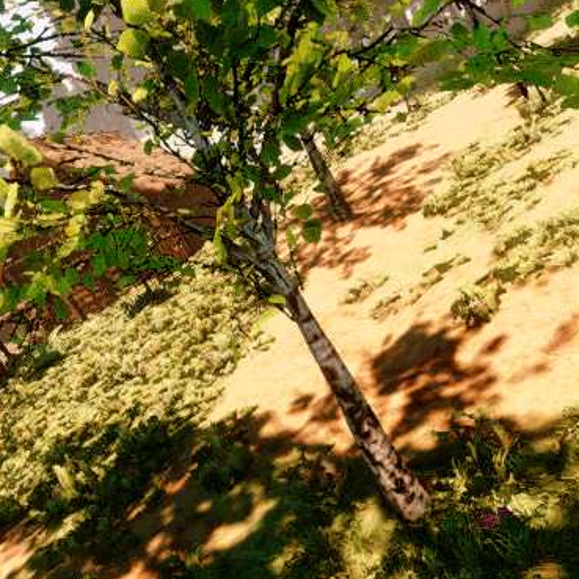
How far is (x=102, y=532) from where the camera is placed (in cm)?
563

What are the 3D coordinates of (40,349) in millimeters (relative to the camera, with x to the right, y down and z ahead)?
(-6905, 1668, 13393)

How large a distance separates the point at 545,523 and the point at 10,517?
7.28 metres

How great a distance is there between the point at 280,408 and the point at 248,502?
5.74 ft

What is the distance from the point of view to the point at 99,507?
613 centimetres

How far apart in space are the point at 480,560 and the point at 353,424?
3.72 feet

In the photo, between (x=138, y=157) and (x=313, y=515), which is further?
(x=138, y=157)

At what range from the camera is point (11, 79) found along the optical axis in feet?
11.7

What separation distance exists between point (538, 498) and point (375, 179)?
33.7ft

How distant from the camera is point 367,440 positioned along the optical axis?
11.9ft

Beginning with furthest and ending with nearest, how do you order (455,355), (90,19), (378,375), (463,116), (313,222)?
(463,116)
(378,375)
(455,355)
(90,19)
(313,222)

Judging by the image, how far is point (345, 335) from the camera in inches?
299

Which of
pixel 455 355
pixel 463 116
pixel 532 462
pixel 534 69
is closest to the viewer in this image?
pixel 534 69

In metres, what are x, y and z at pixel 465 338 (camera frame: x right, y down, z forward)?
(1.96, 0.56, 5.75)

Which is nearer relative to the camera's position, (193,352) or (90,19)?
(90,19)

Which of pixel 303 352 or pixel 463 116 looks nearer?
pixel 303 352

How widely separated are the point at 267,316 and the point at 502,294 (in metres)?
4.88

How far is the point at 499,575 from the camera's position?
283 cm

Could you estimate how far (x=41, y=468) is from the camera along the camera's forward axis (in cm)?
816

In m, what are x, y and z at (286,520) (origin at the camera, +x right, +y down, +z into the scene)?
(-0.04, 2.16, 4.56)

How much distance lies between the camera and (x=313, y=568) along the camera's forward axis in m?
3.79

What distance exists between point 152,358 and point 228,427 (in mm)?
4338

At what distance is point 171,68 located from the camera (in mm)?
1726
